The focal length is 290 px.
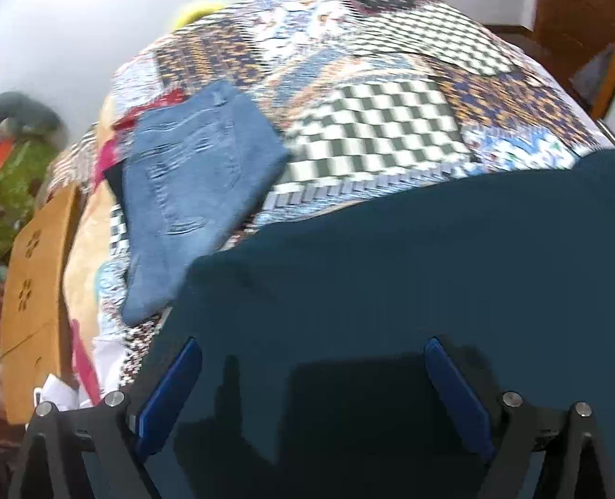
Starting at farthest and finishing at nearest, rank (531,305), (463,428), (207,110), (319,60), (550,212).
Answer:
(207,110) > (319,60) > (550,212) > (531,305) > (463,428)

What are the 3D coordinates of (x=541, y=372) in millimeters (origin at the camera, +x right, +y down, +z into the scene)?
(108, 56, 91)

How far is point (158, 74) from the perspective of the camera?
0.432m

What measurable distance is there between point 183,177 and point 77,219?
1.299ft

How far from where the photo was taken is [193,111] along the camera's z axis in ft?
1.150

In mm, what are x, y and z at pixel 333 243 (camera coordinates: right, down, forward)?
(14, -3, 153)

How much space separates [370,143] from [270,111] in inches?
7.75

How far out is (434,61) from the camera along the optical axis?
262 mm

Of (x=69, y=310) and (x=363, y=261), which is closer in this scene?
(x=363, y=261)

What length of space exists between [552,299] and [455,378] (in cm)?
8.8

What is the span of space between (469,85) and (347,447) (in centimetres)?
35.5

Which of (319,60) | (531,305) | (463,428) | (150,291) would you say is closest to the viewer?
(463,428)

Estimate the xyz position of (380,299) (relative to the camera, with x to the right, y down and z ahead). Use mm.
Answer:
(35, 24, 133)

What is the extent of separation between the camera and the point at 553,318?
10.4cm

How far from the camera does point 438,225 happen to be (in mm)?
146

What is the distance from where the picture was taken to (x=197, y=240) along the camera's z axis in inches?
10.02

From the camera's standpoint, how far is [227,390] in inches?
5.05

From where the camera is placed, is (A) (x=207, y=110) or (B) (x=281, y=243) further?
(A) (x=207, y=110)

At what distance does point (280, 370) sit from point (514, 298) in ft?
0.401

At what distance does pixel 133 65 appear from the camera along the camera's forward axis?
44.6 centimetres

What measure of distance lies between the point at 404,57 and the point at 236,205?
243 millimetres

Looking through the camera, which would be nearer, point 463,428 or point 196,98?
point 463,428

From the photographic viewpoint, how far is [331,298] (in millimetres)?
139
